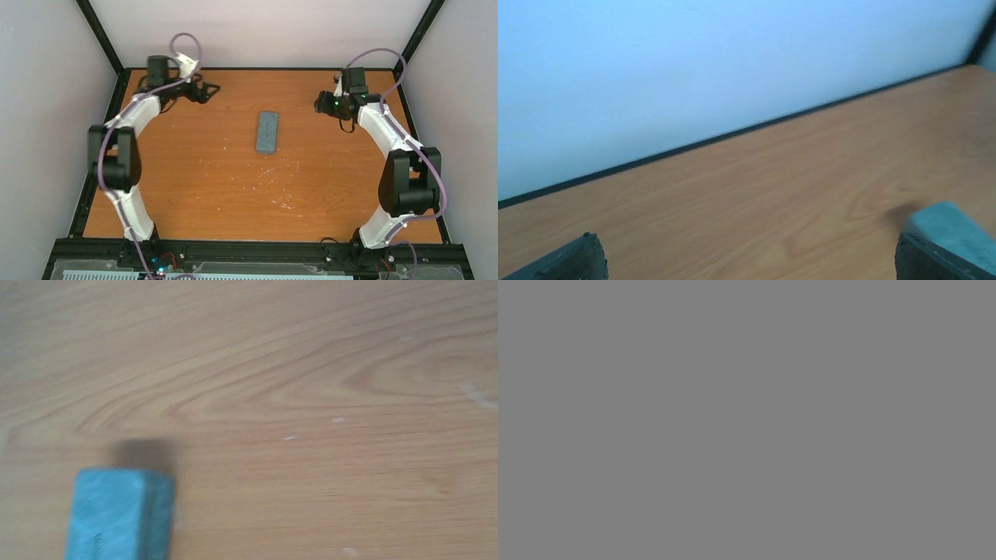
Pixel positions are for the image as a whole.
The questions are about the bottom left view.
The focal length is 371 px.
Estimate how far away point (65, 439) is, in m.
0.33
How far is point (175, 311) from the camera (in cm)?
31.0
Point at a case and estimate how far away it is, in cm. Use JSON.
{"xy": [111, 526], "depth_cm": 25.3}
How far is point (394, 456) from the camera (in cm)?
23.1
